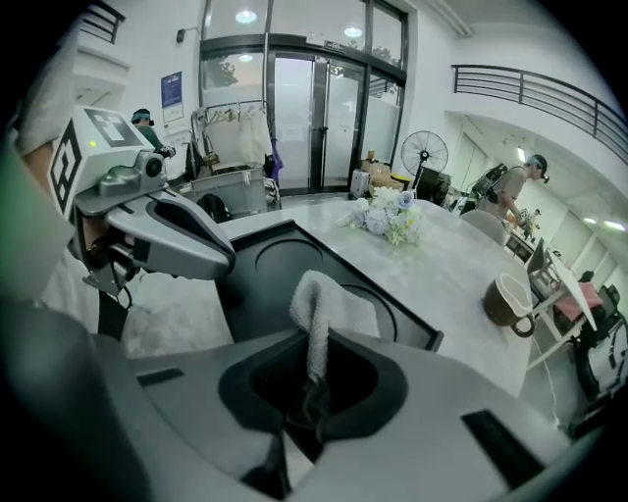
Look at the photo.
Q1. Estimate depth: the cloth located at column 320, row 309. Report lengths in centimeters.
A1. 9.8 cm

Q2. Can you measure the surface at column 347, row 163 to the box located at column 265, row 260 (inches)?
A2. 116.2 in

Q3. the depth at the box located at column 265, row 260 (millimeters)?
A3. 176 mm

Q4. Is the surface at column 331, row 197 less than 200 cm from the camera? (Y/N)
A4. N

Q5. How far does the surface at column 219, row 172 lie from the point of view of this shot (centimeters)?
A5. 168.0 cm

